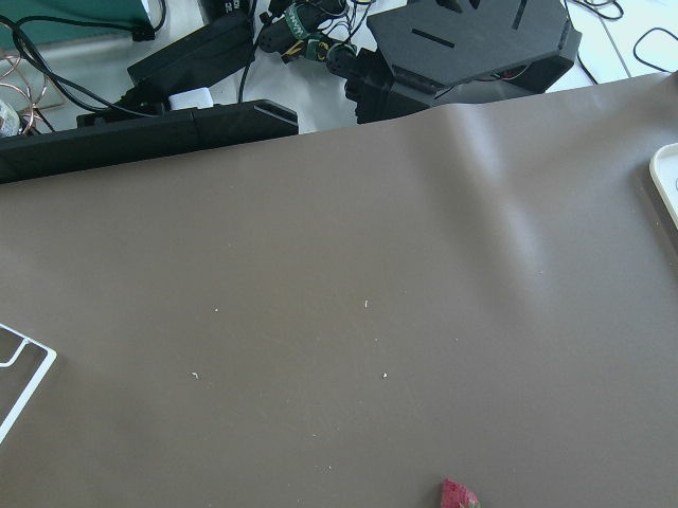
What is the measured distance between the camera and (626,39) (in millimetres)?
765

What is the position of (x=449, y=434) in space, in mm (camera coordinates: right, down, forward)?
(103, 166, 460)

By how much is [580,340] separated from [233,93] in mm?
526

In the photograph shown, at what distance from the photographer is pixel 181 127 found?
1.636ft

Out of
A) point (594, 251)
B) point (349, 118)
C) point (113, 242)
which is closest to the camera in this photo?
point (113, 242)

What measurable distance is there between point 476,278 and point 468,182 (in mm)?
111

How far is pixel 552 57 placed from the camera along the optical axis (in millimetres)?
611

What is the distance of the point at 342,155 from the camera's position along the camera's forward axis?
21.40 inches

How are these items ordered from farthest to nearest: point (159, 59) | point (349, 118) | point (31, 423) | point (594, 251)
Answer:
1. point (349, 118)
2. point (159, 59)
3. point (594, 251)
4. point (31, 423)

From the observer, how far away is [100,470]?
1.398 feet

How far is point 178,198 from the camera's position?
512 millimetres

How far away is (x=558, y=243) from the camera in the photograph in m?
0.532

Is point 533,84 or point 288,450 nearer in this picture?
point 288,450

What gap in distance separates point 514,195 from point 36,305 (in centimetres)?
50.0

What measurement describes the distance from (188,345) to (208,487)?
0.126 m

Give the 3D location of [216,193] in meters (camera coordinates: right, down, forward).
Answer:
(-0.129, -0.067, 0.517)

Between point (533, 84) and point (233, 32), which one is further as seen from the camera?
point (533, 84)

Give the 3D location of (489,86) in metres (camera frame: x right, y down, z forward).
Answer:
(0.218, -0.248, 0.716)

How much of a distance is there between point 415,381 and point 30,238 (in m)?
0.403

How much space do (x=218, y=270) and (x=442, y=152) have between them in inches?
10.89

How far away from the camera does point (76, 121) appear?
588mm

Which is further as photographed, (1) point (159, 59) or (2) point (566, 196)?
(1) point (159, 59)

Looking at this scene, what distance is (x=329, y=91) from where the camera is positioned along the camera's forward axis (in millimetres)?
690
